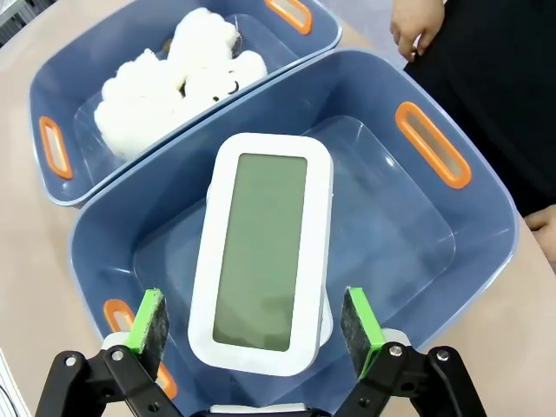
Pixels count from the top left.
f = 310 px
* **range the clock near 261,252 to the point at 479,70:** 13.0 inches.
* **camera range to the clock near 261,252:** 6.5 inches.
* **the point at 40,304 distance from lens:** 10.6 inches.
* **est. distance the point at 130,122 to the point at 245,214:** 5.6 inches.
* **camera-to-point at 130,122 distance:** 9.2 inches.
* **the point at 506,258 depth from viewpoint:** 6.6 inches.
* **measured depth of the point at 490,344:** 9.2 inches.
